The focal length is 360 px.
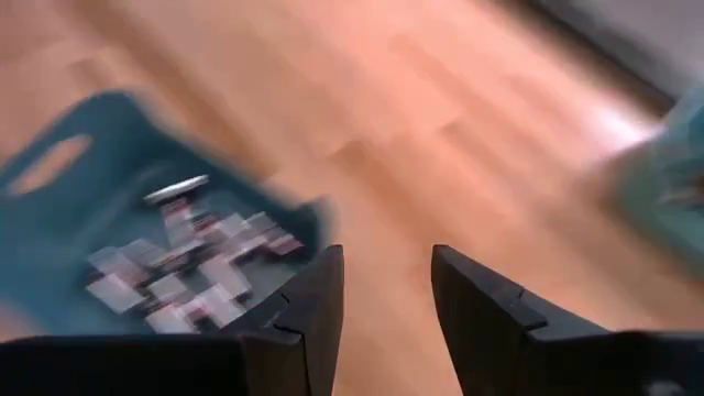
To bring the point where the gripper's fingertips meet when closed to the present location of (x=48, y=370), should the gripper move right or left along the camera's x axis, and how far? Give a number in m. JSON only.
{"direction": "left", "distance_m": 0.041}

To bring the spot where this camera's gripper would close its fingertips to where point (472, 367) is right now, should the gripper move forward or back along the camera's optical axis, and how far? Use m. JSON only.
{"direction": "back", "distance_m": 0.032}

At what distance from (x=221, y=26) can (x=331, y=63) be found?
12.7cm

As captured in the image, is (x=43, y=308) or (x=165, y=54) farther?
(x=165, y=54)

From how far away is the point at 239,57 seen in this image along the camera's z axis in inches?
14.24

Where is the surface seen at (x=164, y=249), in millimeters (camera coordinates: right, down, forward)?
(-148, 38, 271)

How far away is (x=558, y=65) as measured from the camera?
1.208 ft

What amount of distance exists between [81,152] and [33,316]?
4.45 inches

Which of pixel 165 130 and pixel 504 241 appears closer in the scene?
pixel 165 130

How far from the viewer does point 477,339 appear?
7.4cm

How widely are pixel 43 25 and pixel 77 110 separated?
0.749 ft

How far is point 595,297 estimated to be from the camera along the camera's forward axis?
0.916ft

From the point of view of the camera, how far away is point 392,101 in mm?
346

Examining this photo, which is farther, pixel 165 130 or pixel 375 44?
pixel 375 44

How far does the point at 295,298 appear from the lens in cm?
7.0

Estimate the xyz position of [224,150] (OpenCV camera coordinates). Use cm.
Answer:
(-12.0, -4.5, 32.1)

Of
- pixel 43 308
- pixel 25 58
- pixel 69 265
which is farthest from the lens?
pixel 25 58

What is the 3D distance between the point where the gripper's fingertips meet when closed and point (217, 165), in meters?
0.192

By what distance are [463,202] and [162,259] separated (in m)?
0.245

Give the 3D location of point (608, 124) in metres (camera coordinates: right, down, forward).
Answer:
(0.241, -0.072, 0.341)

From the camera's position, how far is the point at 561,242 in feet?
0.971

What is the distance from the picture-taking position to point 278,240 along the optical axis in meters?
0.279

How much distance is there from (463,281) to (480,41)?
36.7 centimetres

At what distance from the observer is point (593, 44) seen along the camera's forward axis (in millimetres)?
368

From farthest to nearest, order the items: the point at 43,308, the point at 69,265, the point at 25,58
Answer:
the point at 25,58, the point at 69,265, the point at 43,308

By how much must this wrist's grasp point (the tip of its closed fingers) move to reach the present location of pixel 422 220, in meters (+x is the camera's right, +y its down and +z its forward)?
(0.043, -0.001, 0.191)

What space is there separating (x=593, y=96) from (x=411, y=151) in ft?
0.649
